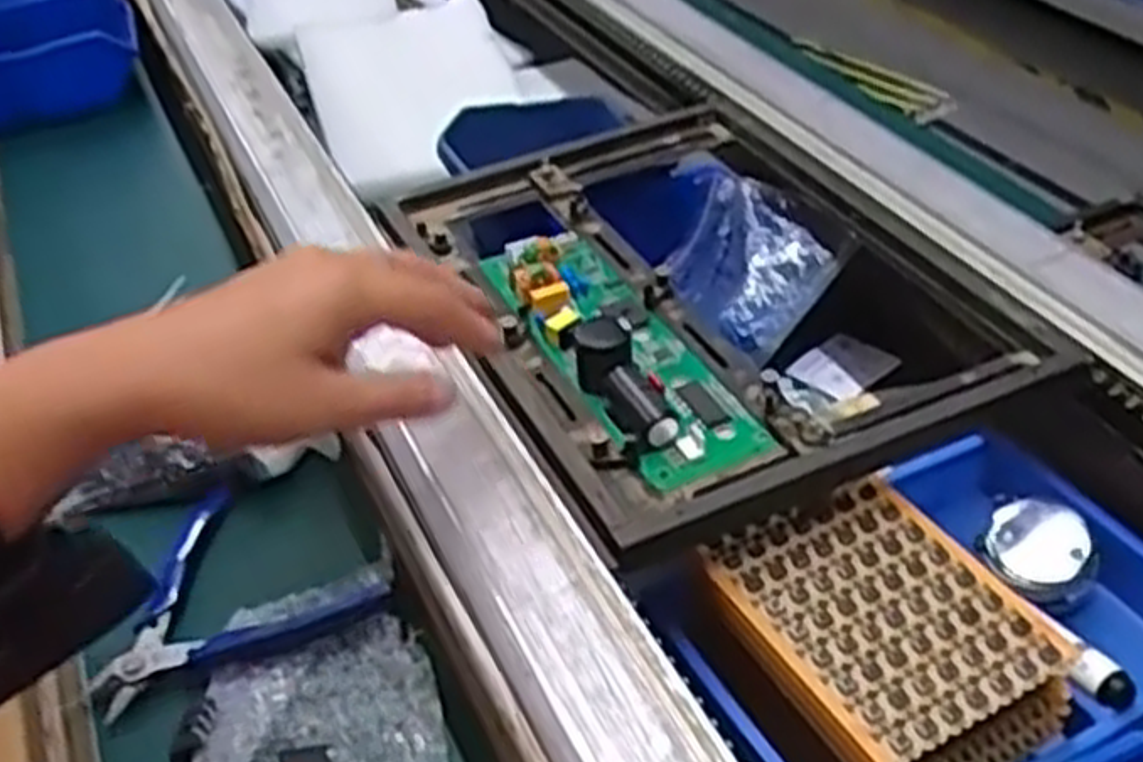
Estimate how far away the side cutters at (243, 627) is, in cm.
52.4
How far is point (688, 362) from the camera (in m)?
0.554
